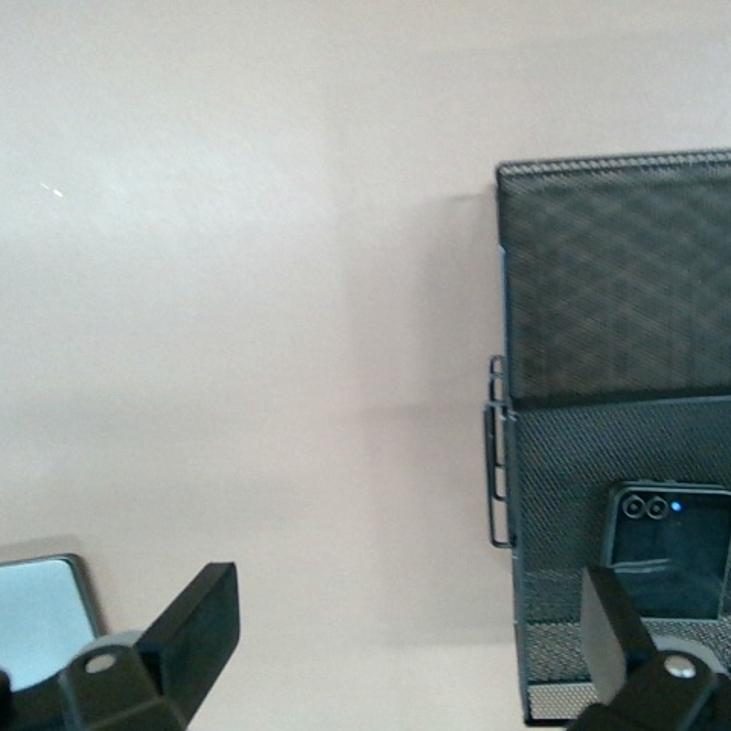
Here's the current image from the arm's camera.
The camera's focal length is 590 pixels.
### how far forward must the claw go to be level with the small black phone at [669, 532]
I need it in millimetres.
about 198 millimetres

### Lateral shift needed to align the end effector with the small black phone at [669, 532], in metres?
right 0.148 metres

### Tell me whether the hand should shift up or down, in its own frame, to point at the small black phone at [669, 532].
down

